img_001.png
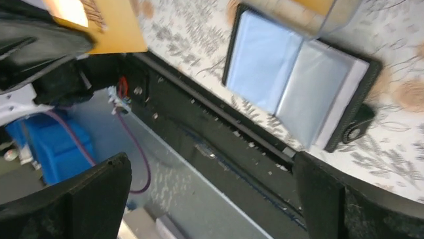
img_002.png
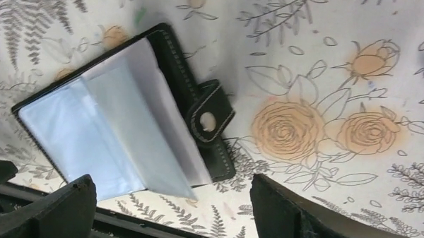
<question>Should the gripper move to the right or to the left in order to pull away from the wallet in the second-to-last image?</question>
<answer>left</answer>
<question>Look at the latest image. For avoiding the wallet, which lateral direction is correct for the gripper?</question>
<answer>right</answer>
